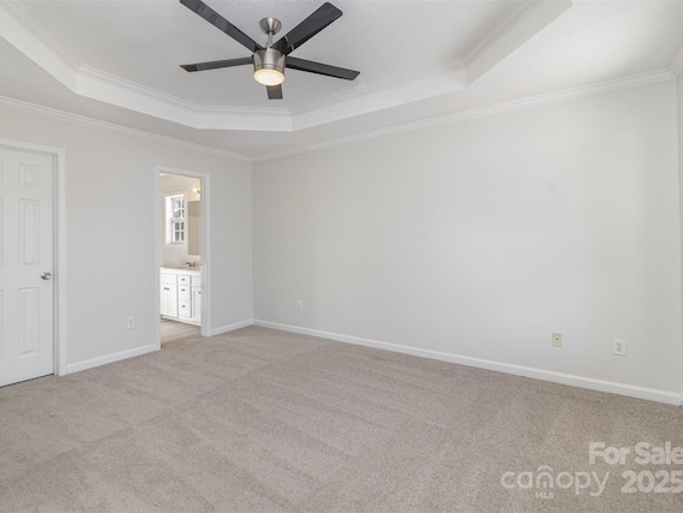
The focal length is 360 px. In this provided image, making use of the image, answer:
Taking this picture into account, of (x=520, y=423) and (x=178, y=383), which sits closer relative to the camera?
(x=520, y=423)

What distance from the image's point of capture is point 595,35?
7.33 ft

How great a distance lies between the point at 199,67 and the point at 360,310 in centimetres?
298

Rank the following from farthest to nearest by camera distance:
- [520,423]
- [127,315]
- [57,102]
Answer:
[127,315] → [57,102] → [520,423]

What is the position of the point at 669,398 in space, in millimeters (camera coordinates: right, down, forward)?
(2439, 1057, 2786)

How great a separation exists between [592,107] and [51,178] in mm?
4775

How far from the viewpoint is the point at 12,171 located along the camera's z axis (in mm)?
3044

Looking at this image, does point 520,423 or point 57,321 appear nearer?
point 520,423

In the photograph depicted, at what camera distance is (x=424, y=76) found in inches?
124

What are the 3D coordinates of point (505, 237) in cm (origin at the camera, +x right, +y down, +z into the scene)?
(152, -18, 340)

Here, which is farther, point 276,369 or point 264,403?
point 276,369

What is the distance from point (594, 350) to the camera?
3.05 m

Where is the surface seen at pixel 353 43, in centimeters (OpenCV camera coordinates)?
(8, -155, 265)

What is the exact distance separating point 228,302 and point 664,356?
455 cm

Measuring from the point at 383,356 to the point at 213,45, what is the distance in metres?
3.25

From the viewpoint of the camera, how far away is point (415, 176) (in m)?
3.89

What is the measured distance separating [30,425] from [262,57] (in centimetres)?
288

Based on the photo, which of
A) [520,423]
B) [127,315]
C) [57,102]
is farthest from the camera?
[127,315]

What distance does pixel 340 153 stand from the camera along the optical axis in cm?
442

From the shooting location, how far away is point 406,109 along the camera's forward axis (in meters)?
3.45

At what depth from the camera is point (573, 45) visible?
7.67 ft

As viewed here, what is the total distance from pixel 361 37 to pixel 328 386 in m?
2.74

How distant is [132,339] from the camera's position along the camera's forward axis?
3908 mm
